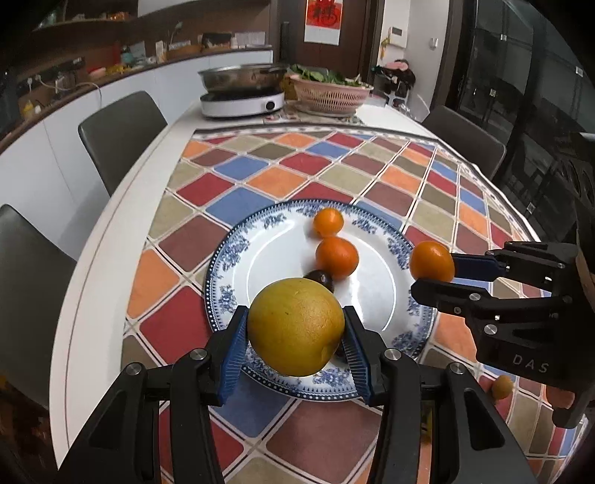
[INFO] estimated width of the orange at pixel [337, 256]: 1.5 inches
[INFO] front-most of the blue-rimmed plate, the orange at pixel [337, 256]: the orange
[INFO] the blue-rimmed plate at pixel [273, 246] to the orange at pixel [337, 256] straight line: 2.8 inches
